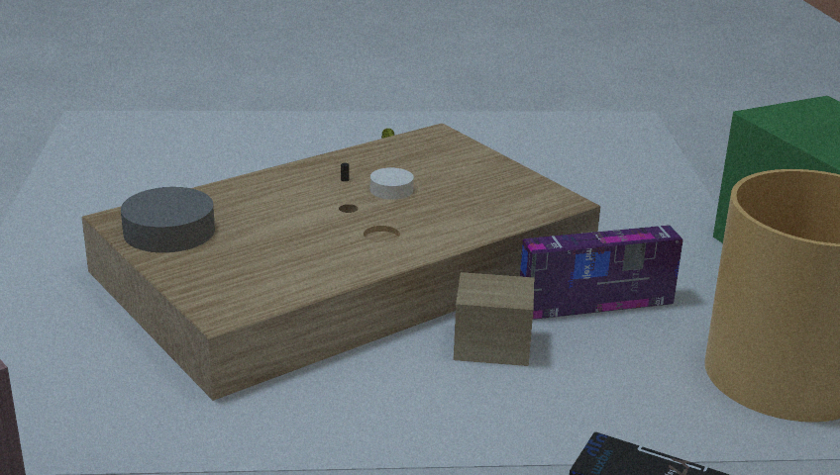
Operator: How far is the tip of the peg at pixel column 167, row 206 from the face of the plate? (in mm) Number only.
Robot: 13
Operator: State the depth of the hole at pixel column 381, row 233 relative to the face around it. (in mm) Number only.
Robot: 3
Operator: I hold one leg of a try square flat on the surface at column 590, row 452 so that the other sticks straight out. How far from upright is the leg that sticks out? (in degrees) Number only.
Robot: 1
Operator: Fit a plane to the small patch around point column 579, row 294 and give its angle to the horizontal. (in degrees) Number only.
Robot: 90
